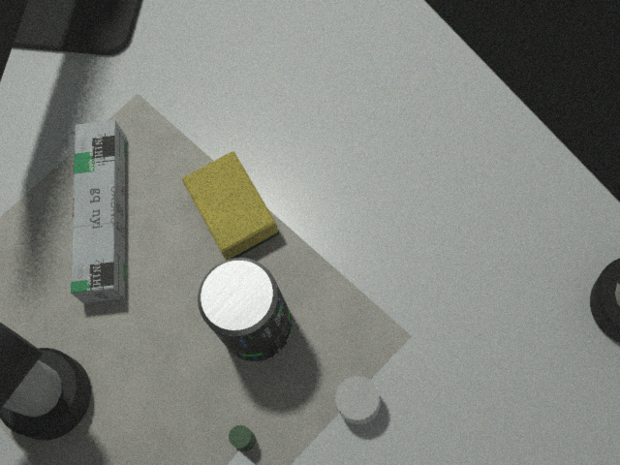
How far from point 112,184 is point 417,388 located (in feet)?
1.26

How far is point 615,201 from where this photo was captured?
2.883 feet

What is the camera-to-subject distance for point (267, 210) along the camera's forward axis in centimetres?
88.2

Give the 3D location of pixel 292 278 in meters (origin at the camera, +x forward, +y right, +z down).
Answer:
(0.887, -0.019, 0.048)

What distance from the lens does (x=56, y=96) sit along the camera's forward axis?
100.3 cm

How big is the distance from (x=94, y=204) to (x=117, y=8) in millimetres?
272

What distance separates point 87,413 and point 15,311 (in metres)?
0.14

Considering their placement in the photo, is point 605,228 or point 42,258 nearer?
point 605,228

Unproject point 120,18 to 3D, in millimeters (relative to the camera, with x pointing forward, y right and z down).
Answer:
(1022, -227, -256)

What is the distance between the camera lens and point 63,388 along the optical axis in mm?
834

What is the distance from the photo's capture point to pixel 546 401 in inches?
32.02

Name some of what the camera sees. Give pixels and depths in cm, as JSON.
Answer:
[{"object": "cylinder", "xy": [241, 438], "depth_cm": 80.6}, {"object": "cap", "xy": [357, 400], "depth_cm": 80.5}]

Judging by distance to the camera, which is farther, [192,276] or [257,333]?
[192,276]

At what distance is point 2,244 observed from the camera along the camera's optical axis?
939mm

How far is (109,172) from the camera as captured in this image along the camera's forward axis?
0.91 meters

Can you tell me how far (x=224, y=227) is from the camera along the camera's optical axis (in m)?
0.88

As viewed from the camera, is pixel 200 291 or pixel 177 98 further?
pixel 177 98

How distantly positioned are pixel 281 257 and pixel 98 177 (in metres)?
0.21
